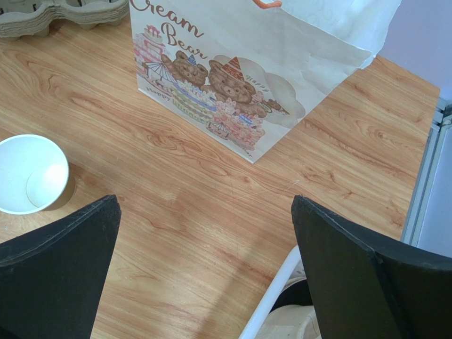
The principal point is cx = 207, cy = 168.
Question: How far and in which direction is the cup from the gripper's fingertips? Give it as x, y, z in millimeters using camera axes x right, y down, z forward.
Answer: (-222, -14, 216)

